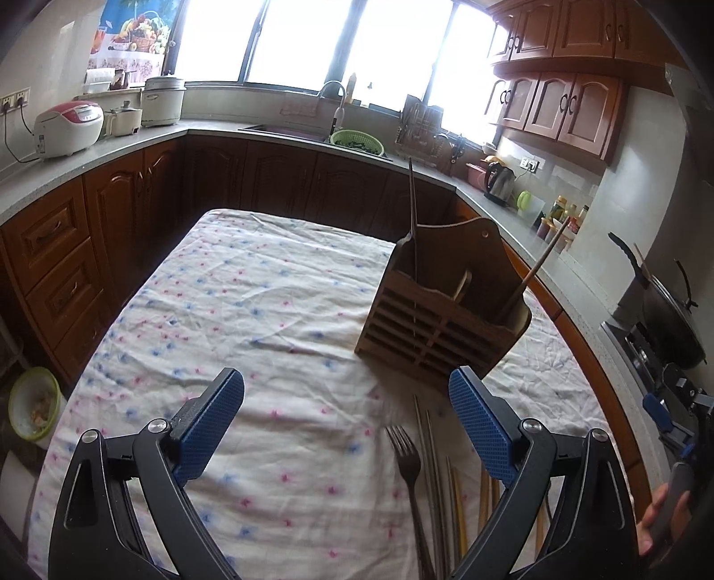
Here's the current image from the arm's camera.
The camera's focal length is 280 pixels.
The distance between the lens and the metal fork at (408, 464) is 8.4 inches.
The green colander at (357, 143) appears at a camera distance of 55.8 inches.
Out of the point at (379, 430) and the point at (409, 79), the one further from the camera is the point at (409, 79).
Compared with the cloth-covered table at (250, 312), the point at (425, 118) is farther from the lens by 41.8 inches.
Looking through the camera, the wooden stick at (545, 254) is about 9.4 inches away.
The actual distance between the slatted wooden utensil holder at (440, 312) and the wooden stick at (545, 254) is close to 5.6 inches.
